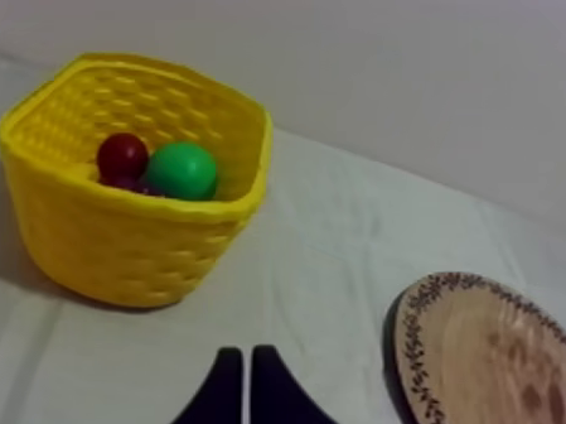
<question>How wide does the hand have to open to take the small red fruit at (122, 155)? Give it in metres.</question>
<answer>0.046 m</answer>
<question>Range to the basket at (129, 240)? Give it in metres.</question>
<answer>Estimated at 0.291 m.</answer>
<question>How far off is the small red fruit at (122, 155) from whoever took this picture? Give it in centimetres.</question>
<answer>Roughly 42.1 cm.</answer>
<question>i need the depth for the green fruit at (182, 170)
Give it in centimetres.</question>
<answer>41.2 cm or so.</answer>
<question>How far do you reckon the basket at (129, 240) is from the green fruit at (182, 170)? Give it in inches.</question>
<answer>Roughly 5.4 in in a straight line.</answer>
